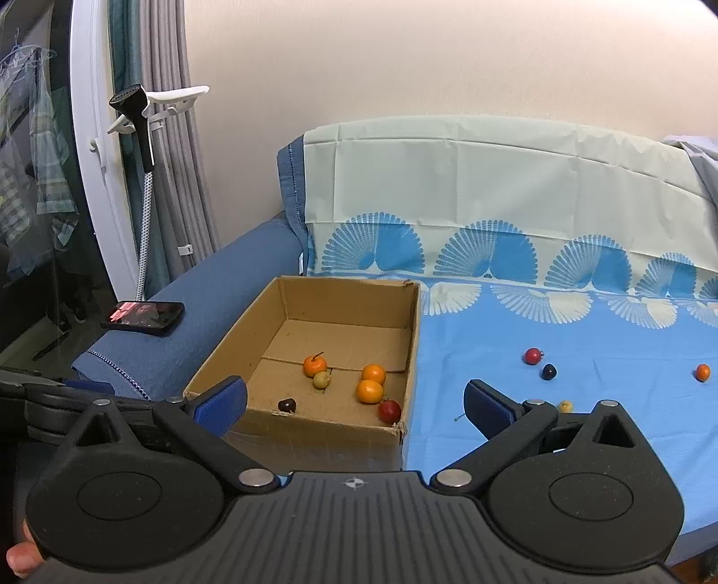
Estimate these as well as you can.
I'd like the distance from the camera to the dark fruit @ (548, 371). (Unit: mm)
522
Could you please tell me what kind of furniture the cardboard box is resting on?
A covered sofa
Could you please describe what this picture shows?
A gripper with two dark jaws is in front of a sofa with a blue and white cover, where an open cardboard box holds several small fruit-like items and a few more lie outside it.
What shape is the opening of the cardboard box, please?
The opening of the box is roughly rectangular.
